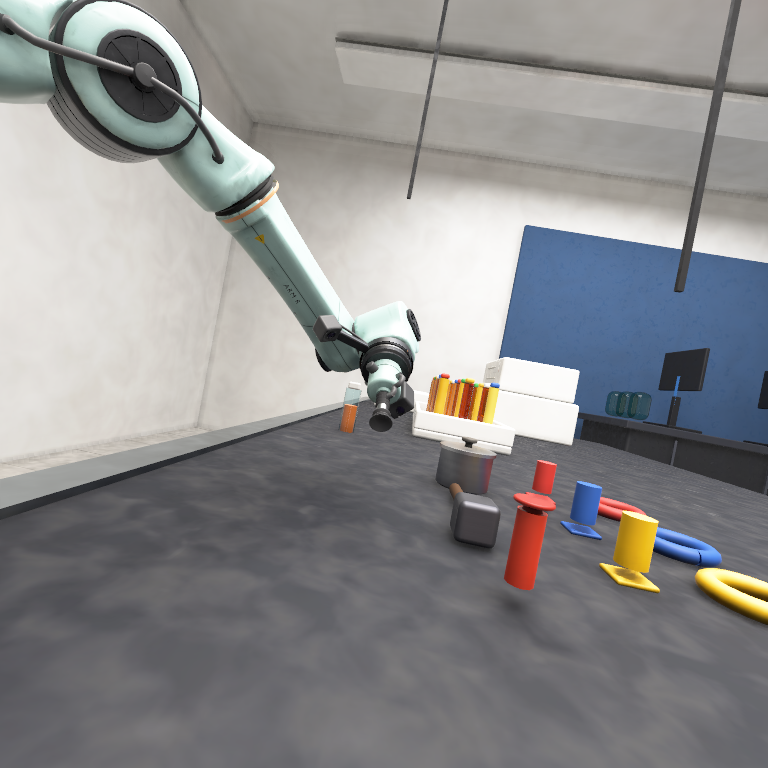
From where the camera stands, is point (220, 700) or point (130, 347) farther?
point (130, 347)

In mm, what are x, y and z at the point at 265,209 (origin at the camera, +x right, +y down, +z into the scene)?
(-125, -184, 429)

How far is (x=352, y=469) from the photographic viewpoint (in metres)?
0.76

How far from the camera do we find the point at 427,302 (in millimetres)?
5049

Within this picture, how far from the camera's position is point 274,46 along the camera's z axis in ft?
12.78

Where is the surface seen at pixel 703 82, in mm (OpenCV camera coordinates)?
(2664, -2514, 3395)

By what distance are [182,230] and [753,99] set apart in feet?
17.24

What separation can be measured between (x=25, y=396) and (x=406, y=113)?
4.45 m

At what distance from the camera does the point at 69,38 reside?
0.937 ft

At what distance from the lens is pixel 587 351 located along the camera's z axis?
4.83 m

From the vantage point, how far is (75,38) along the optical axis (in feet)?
0.94

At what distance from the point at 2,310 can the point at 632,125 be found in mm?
5509

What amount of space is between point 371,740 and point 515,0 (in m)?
4.23

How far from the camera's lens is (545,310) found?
4865 millimetres

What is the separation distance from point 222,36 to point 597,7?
3288 mm

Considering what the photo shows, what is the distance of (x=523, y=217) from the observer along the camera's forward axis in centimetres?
496.7

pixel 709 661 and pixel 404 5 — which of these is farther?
pixel 404 5

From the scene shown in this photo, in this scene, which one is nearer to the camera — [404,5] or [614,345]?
[404,5]

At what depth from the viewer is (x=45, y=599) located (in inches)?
10.01

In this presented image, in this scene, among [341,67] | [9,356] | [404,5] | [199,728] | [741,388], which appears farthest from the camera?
[741,388]

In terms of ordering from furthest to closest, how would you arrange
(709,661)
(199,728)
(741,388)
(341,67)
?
1. (741,388)
2. (341,67)
3. (709,661)
4. (199,728)

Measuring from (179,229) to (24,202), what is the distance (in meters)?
1.64

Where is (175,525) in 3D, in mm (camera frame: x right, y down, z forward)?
(-200, 135, 390)
